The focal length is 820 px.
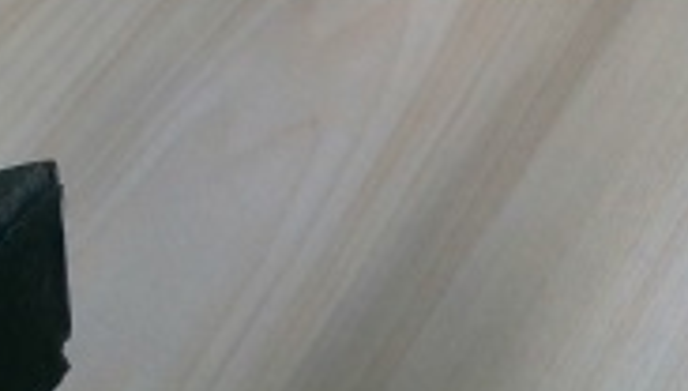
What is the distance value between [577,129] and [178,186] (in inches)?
3.86

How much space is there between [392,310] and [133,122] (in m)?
0.079

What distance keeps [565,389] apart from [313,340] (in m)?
0.056

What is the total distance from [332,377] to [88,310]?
0.192 ft

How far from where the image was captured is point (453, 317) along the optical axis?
0.616 ft

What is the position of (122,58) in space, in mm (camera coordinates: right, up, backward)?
(-57, 36, -208)

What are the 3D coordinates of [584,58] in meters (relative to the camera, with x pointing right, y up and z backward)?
(0.061, 0.035, -0.207)

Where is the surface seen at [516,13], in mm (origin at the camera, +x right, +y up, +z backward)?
(45, 47, -211)

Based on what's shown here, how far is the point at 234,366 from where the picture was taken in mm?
185

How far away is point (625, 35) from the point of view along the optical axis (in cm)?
20.9

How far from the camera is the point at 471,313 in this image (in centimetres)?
18.8

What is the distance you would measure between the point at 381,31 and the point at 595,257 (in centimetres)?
7.6

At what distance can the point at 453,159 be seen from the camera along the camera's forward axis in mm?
199

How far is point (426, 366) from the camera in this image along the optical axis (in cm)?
18.5

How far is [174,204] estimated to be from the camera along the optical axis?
19.6 cm

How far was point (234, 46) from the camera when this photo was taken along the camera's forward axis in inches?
8.21

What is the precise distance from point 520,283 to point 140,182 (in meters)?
0.093

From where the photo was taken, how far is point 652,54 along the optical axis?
0.207 metres
